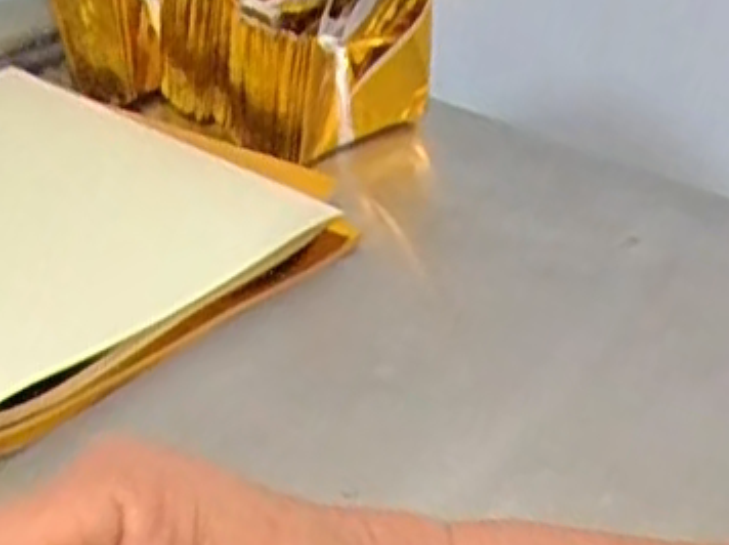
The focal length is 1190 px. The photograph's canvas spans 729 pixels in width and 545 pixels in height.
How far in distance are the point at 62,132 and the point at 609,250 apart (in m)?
0.283

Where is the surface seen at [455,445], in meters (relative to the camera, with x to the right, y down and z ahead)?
(0.033, 0.063, 0.432)

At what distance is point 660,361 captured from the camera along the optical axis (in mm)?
481

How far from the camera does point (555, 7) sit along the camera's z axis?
0.892 meters

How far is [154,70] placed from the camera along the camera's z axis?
663 mm

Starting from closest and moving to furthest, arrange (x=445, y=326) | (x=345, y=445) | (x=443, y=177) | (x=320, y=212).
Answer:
(x=345, y=445) < (x=445, y=326) < (x=320, y=212) < (x=443, y=177)

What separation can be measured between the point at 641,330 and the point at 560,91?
21.49 inches

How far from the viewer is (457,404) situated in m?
0.449

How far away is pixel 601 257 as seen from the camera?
538mm

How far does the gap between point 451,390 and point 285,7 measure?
0.960 feet

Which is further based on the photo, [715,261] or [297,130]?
[297,130]

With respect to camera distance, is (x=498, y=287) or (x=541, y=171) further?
(x=541, y=171)

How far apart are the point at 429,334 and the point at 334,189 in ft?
0.354

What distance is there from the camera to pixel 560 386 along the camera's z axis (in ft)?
1.530

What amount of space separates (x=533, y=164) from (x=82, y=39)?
0.262 meters

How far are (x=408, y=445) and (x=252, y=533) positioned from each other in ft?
0.586

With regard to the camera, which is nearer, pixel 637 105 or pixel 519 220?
pixel 519 220

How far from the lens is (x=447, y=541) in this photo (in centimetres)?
28.2

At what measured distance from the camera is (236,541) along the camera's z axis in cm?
25.2

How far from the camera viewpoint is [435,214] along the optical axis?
0.597 m

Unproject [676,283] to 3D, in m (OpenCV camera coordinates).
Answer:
(0.135, 0.005, 0.518)

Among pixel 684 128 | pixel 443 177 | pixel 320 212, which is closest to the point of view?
pixel 320 212

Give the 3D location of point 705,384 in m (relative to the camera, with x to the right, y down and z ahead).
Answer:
(0.135, 0.044, 0.470)
